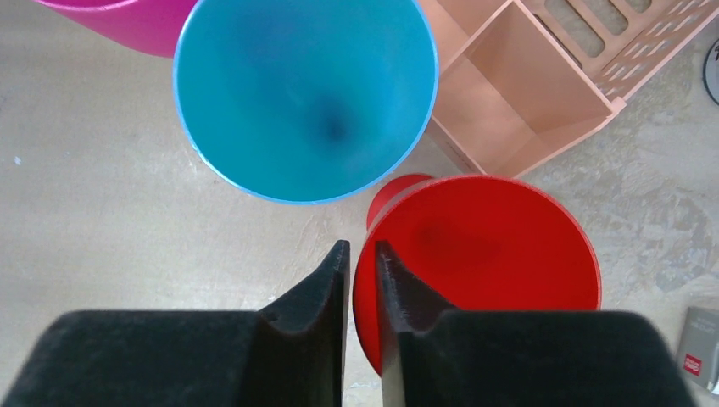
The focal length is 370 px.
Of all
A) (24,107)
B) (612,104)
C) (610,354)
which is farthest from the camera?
(24,107)

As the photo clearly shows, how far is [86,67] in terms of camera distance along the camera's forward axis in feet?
0.909

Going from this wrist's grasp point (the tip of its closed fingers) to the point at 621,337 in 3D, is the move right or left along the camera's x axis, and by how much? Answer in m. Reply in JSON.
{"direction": "right", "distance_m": 0.024}

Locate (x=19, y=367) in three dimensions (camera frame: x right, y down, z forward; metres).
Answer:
(-0.276, 0.126, 0.290)

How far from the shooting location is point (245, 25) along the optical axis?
0.135m

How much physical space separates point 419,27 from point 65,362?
12.3 cm

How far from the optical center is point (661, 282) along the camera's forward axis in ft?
0.957

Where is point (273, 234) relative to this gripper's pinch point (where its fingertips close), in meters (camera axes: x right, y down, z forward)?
(-0.071, 0.004, 0.136)

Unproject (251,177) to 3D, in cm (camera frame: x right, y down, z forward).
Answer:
(-4.0, -1.1, 12.8)

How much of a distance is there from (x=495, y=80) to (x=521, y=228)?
17.5 cm

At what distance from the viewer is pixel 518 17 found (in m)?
0.195

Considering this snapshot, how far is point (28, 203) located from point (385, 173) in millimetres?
315

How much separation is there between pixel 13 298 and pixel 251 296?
0.187 meters

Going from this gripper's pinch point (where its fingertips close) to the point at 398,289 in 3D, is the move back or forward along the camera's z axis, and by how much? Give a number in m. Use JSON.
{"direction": "back", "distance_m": 0.057}

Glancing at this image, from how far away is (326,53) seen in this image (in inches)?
6.67

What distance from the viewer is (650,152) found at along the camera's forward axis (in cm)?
28.5

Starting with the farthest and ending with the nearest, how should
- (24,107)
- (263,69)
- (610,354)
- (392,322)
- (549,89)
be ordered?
(24,107), (549,89), (263,69), (392,322), (610,354)

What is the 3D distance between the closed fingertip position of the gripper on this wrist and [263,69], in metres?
0.088

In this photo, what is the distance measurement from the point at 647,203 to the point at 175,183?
0.370 m

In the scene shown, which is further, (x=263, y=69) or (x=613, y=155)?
(x=613, y=155)

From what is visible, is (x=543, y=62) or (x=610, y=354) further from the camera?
(x=543, y=62)

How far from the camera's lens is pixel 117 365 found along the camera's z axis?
0.031 meters

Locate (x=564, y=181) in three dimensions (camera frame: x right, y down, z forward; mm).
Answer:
(155, -22, 286)

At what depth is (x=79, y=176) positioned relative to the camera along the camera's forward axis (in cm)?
28.2

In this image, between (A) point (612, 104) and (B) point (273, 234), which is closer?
(A) point (612, 104)

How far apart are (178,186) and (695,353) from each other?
1.377ft

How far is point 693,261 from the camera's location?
0.954 ft
